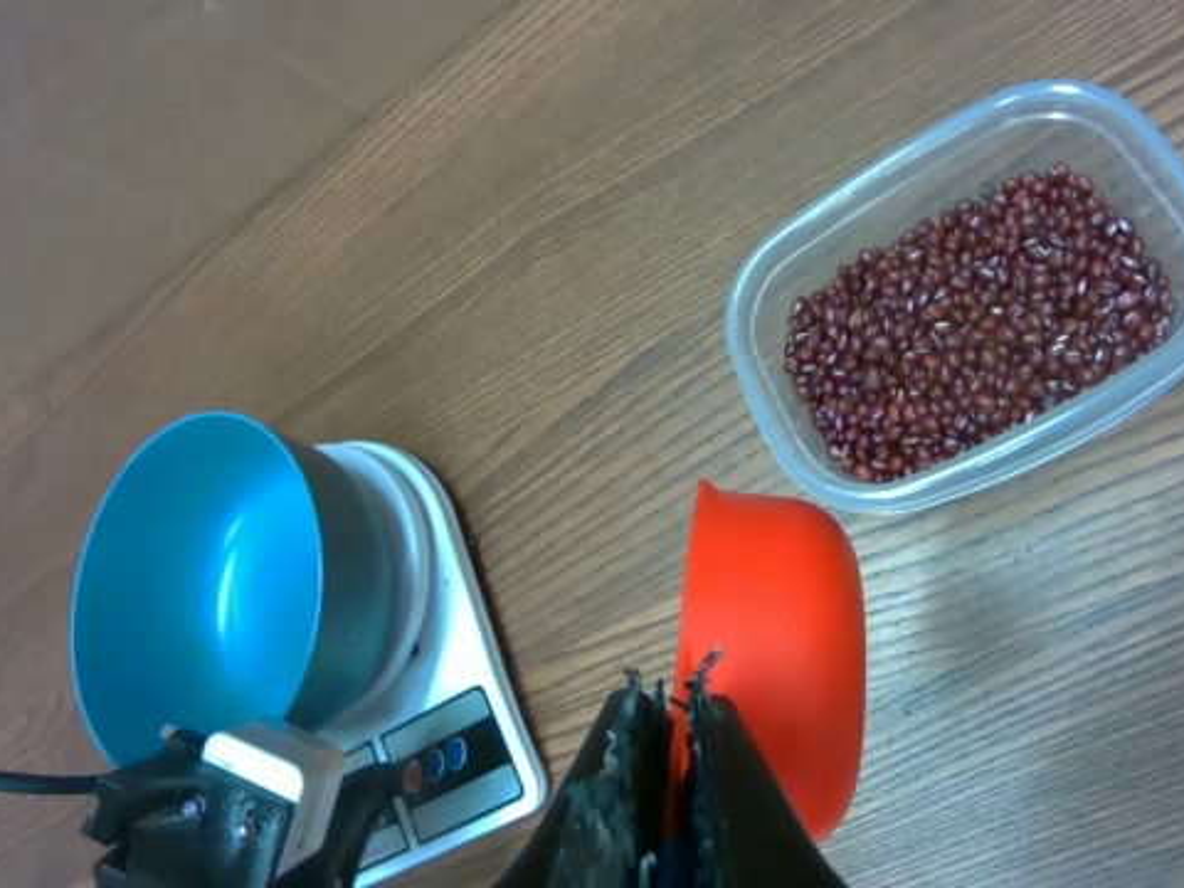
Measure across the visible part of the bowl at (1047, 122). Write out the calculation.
Real size ≈ 12.2 cm
Edge pixels: (888, 154), (1069, 451)
Size in pixels = √((1069 - 888)² + (451 - 154)²) = 348 px
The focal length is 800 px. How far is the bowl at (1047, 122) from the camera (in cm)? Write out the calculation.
Distance from the camera = focal length · real size / size in pixels = 800 · 12.2 / 348 = 28.0 cm
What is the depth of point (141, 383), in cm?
57.0
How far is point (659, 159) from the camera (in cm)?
41.9
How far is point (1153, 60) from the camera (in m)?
0.327
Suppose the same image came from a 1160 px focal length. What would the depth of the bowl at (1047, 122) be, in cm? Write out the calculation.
Distance from the camera = focal length · real size / size in pixels = 1160 · 12.2 / 348 = 40.7 cm
